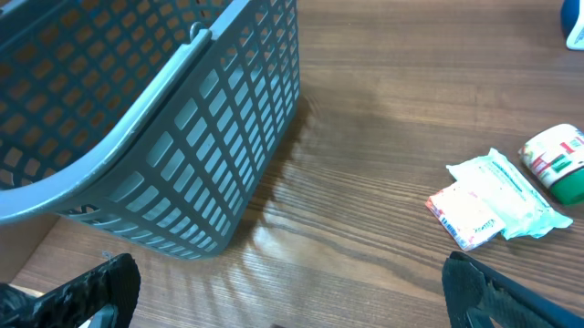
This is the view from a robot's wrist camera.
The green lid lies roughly 415 millimetres from the fingertips.
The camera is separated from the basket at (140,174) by 211 millimetres.
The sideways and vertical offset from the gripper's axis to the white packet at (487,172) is 252 millimetres right and 104 millimetres down.
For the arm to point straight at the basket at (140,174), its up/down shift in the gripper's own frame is 27 millimetres down.
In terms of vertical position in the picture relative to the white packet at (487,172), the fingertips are further down.
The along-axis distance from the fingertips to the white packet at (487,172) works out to 268 millimetres.
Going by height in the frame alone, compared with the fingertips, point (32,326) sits lower.
